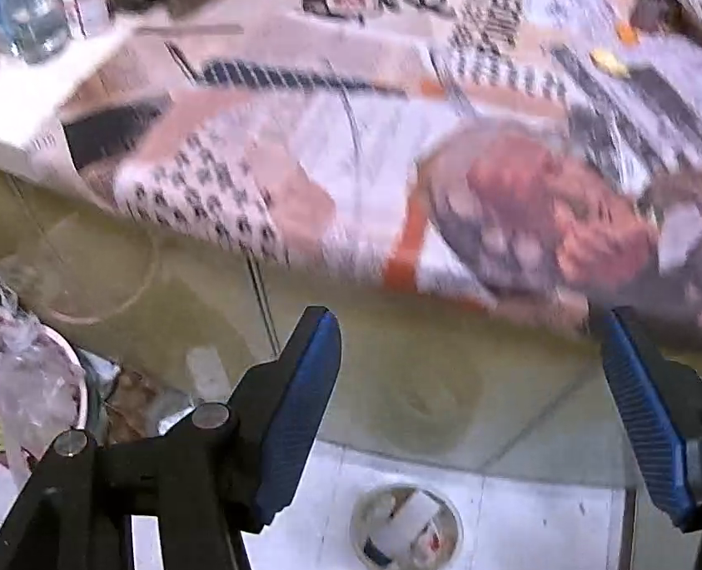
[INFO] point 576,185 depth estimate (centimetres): 38
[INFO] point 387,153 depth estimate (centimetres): 39
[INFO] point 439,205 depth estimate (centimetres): 36
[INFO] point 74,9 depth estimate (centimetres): 43
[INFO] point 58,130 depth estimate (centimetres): 40
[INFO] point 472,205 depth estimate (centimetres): 36
